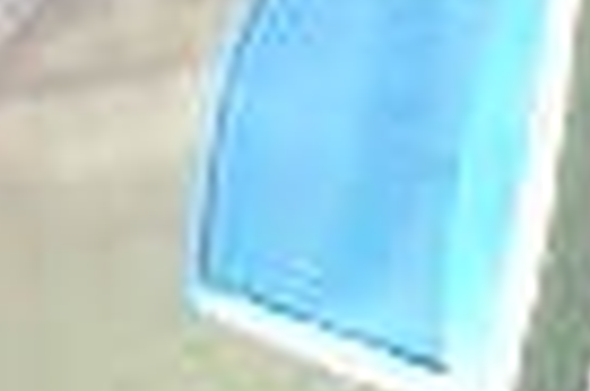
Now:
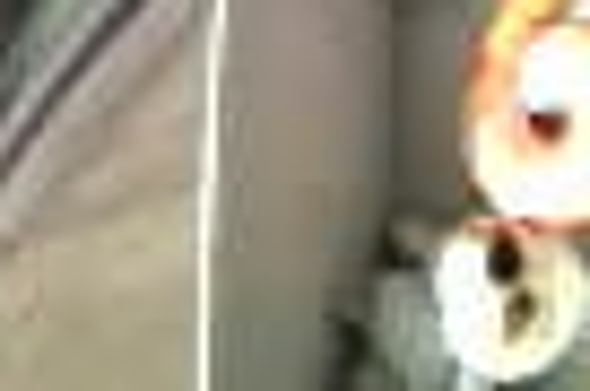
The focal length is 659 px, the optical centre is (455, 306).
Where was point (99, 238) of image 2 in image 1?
[53, 112]
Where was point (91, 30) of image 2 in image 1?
out of view
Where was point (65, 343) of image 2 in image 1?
[3, 225]
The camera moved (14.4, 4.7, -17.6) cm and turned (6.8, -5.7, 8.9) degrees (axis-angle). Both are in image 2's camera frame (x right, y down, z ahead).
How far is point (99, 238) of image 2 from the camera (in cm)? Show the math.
In image 1: (53, 112)
Lens distortion: too large to triangulate
Estimated depth ≈ 199.9 cm
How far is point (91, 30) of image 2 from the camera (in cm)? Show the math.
In image 1: out of view, so can't triangulate
Estimated depth ≈ 167.1 cm
